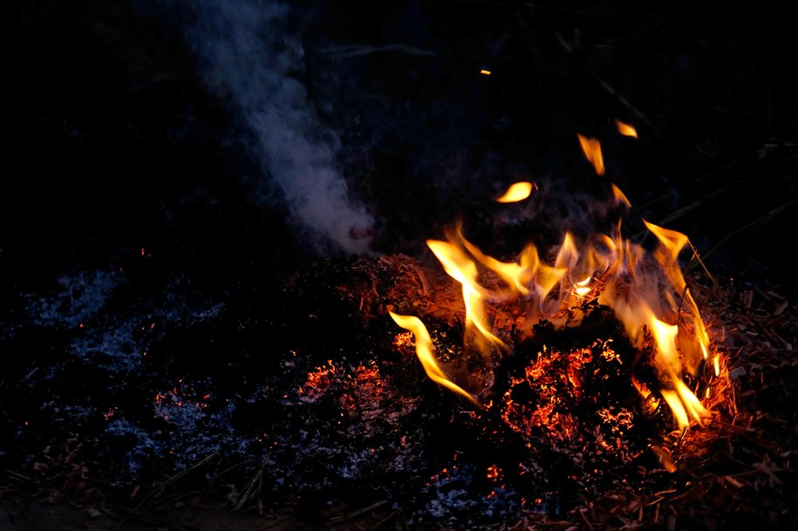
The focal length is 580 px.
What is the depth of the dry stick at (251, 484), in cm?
234.4
